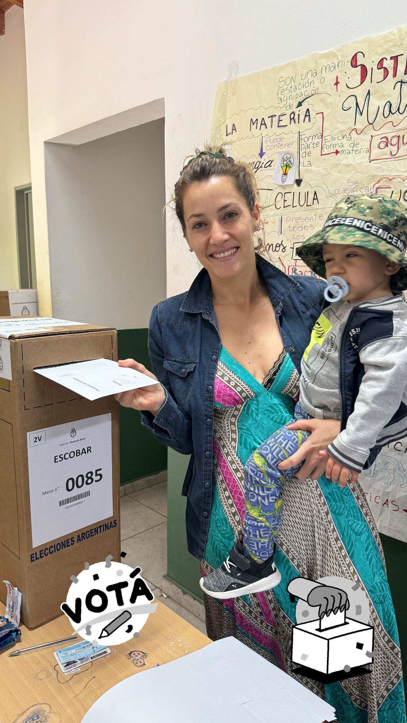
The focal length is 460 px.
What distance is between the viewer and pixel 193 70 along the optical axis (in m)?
1.92

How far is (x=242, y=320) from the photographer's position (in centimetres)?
127

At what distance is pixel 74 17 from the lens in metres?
2.57

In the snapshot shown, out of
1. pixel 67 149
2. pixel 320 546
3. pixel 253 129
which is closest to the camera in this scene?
pixel 320 546

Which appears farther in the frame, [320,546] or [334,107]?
[334,107]

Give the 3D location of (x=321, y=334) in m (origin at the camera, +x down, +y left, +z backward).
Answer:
(-0.06, -0.28, -1.08)

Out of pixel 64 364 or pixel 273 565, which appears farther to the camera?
pixel 273 565

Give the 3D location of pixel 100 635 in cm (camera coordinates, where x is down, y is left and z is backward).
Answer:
(48, 18, -80)

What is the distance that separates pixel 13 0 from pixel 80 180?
5.48 ft

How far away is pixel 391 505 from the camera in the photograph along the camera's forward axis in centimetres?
148

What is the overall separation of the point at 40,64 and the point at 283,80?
207cm

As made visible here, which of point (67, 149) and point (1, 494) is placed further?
point (67, 149)

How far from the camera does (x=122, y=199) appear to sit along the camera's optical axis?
11.3ft

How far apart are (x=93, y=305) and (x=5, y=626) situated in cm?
274

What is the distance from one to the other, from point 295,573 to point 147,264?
294cm

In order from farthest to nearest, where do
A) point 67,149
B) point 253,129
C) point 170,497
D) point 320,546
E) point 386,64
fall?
point 67,149 > point 170,497 > point 253,129 > point 386,64 > point 320,546

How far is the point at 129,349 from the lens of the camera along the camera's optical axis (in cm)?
358

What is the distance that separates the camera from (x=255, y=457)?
1.11 meters

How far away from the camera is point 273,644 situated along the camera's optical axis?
3.96 ft

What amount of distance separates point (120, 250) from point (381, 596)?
298 cm

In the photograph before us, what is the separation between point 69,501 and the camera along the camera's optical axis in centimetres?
92

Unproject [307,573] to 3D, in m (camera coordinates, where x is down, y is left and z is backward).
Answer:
(0.52, -0.25, -1.12)

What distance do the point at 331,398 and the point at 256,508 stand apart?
33 centimetres
